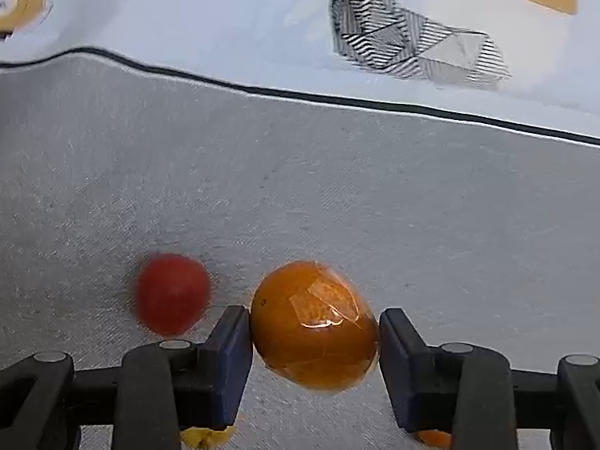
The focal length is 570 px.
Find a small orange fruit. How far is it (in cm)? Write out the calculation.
Pixel: (315, 323)
Opposite edges: (259, 283), (365, 373)
Span in pixels = sqrt((365 - 259)**2 + (373 - 283)**2) = 139 px
Actual span ~ 3.7 cm
Depth = focal length * actual span / span in pixels = 570 * 3.7 / 139 = 15.2 cm
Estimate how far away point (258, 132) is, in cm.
29.4
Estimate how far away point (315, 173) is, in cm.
29.4
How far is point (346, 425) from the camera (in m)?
0.239
